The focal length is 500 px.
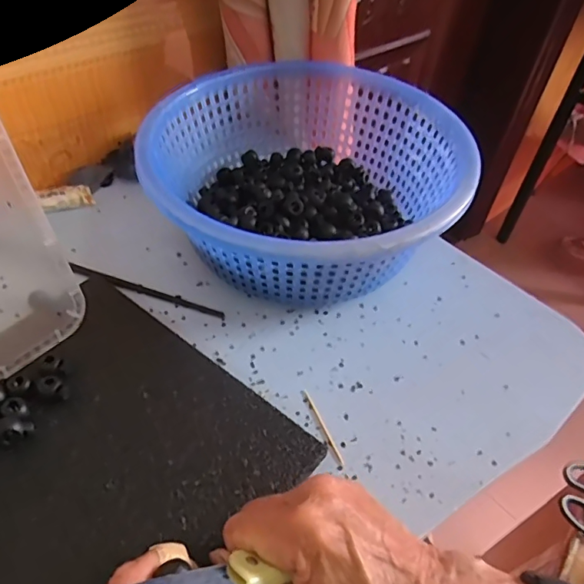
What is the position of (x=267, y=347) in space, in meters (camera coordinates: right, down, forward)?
(-0.020, 0.044, 0.398)

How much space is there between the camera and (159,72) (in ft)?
2.350

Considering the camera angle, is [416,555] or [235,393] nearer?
[416,555]

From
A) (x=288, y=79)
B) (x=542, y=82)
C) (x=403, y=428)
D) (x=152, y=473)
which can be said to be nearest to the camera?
(x=152, y=473)

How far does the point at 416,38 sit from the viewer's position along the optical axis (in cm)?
113.6

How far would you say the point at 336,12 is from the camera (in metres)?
0.483

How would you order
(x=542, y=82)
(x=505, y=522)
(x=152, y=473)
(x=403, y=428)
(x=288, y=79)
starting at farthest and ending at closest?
(x=542, y=82)
(x=505, y=522)
(x=288, y=79)
(x=403, y=428)
(x=152, y=473)

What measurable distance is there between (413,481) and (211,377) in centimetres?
15.7

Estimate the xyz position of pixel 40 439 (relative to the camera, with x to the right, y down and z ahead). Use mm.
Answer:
(-163, 96, 323)

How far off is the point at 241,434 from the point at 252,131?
0.334m

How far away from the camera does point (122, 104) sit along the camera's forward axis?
53.1cm

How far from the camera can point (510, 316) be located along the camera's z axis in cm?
43.1

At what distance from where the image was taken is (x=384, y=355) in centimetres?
39.6

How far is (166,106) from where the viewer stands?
444mm

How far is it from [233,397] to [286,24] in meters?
0.390

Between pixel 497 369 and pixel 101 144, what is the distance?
45.5 cm

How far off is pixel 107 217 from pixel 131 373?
0.667 feet

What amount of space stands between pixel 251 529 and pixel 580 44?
4.776 feet

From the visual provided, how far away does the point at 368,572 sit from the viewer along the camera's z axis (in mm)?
226

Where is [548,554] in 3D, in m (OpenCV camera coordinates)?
(0.301, 0.308, 0.586)

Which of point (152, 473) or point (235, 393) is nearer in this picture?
point (152, 473)

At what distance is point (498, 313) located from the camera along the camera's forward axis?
17.01 inches

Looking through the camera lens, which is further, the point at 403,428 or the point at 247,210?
the point at 247,210
